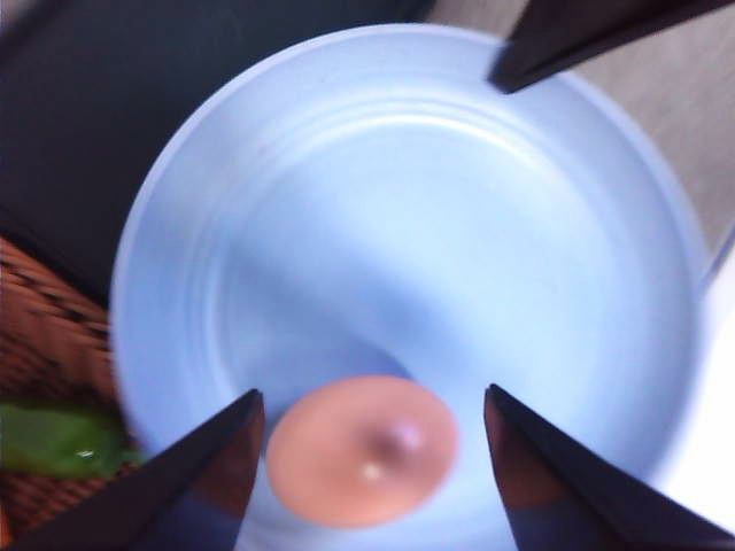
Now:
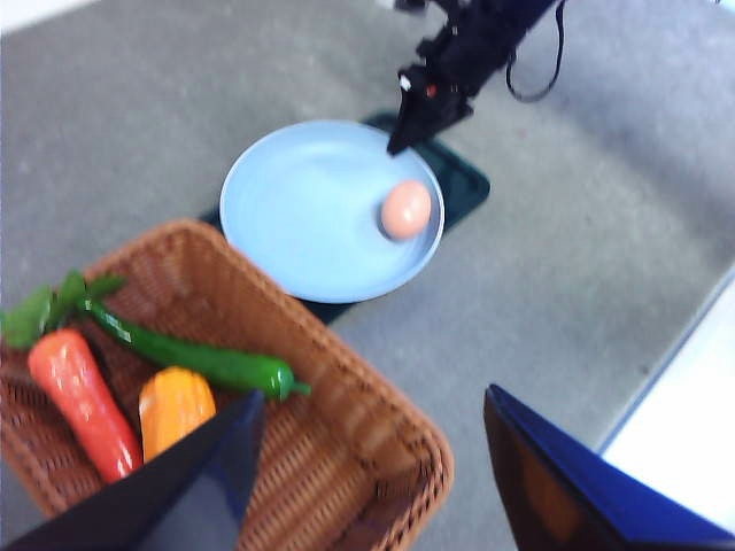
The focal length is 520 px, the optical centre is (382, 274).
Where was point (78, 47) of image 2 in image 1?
out of view
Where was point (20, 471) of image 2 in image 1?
out of view
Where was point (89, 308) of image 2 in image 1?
out of view
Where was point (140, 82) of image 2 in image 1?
out of view
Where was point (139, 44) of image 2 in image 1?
out of view
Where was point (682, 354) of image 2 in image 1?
out of view
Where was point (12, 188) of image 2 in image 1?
out of view
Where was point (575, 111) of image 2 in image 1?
out of view
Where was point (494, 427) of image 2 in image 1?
on the gripper
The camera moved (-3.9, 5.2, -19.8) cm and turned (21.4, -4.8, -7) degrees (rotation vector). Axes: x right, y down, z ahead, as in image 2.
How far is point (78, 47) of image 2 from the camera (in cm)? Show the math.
In image 1: out of view, so can't triangulate
Depth by eye ≈ 62.9 cm
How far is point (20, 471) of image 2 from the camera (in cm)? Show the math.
In image 1: out of view, so can't triangulate
Depth by eye ≈ 30.8 cm
